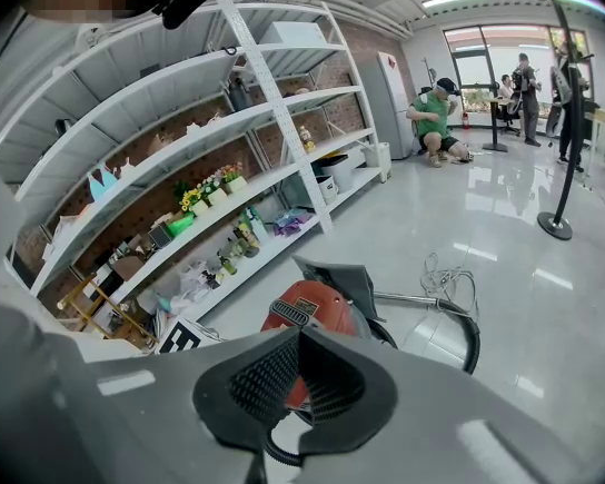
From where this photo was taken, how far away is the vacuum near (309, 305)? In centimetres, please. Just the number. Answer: 34.4
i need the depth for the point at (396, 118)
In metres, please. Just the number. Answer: 1.712
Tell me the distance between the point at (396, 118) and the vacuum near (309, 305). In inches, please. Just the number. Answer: 97.9
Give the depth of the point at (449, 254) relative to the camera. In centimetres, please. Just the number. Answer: 71.4
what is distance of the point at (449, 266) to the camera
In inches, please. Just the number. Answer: 26.1
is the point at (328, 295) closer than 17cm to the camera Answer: no
